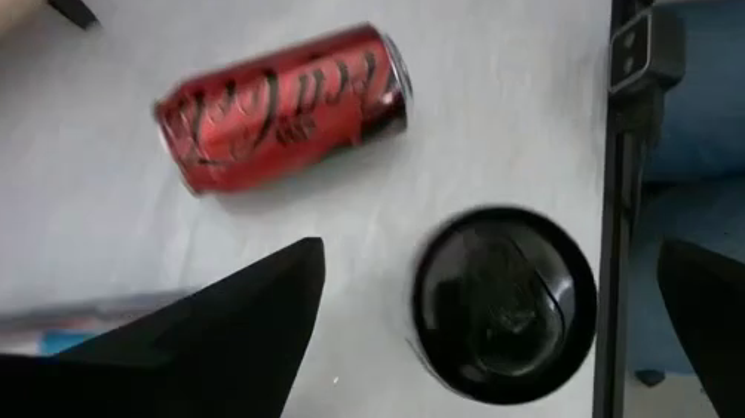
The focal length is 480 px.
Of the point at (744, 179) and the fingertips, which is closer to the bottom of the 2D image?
The fingertips are nearer the bottom of the 2D image than the point at (744, 179).
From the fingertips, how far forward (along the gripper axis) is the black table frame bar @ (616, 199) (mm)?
Around 195 mm to go.
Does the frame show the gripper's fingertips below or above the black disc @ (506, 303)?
The gripper's fingertips appear above the black disc @ (506, 303) in the frame.
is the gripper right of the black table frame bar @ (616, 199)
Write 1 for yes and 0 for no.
0
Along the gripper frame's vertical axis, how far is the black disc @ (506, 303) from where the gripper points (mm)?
In the gripper's own frame, the vertical correction needed to align with the black disc @ (506, 303) is 26 mm down.
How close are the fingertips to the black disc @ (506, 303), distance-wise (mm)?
Estimated at 33 mm.
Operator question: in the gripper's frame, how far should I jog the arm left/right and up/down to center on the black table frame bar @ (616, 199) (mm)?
Shift 103 mm to the right and 69 mm down.
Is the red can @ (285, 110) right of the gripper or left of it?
Looks like left.
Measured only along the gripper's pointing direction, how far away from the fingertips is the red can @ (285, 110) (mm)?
That'd be 126 mm.
